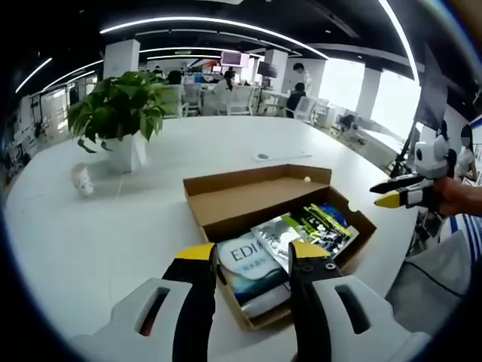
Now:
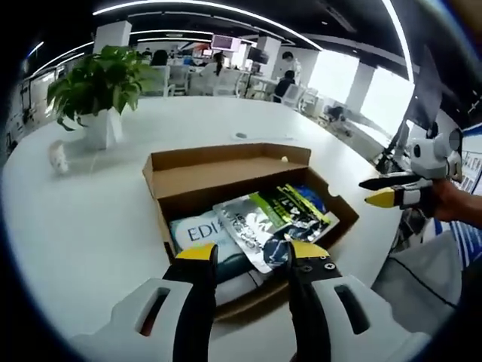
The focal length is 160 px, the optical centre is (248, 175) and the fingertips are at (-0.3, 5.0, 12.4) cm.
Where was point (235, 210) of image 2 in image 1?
[271, 231]
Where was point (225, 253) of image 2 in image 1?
[265, 269]
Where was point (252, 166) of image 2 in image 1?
[278, 187]
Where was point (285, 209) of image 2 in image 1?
[313, 226]
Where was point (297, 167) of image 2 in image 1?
[320, 187]
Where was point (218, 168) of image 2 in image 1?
[248, 192]
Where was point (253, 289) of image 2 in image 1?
[287, 299]
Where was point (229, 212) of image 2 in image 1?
[266, 233]
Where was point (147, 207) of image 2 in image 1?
[186, 231]
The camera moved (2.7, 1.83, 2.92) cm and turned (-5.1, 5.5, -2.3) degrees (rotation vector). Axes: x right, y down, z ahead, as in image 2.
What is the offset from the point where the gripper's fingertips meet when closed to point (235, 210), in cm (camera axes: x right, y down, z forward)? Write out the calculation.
Same point in image 1: (271, 231)
Lens distortion: too large to triangulate
Depth by eye ≈ 21.8 cm
Right of the camera = (x - centre x) * depth / focal length = (235 - 248) * 21.8 / 160 = -1.8 cm
Down from the camera = (y - centre y) * depth / focal length = (210 - 175) * 21.8 / 160 = 4.8 cm
Offset = (right, down, depth) - fingertips = (-1.8, 4.8, 21.8) - (-0.3, 5.0, 12.4) = (-1.5, -0.2, 9.4) cm
Between the fingers? no
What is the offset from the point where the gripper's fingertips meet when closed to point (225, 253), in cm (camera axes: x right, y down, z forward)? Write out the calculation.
Same point in image 1: (265, 269)
Lens distortion: too large to triangulate
Depth by eye ≈ 17.1 cm
Right of the camera ≈ -2.6 cm
Down from the camera ≈ 9.1 cm
Offset = (right, down, depth) - fingertips = (-2.6, 9.1, 17.1) - (-0.3, 5.0, 12.4) = (-2.3, 4.1, 4.7) cm
Between the fingers? no
